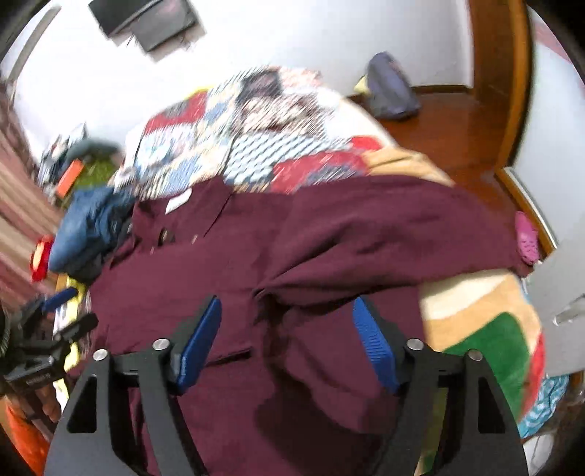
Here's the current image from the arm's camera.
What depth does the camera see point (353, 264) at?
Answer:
about 21.1 cm
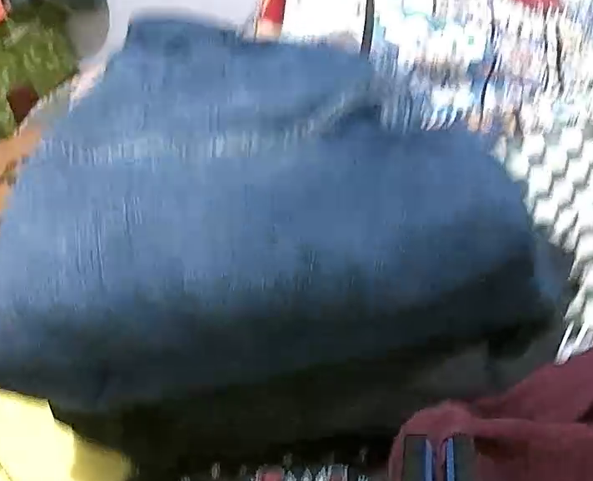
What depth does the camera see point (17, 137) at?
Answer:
about 75.1 cm
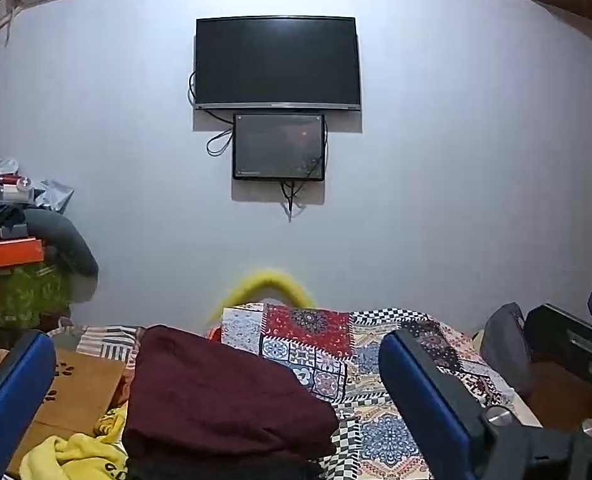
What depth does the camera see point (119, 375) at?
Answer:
about 88.5 cm
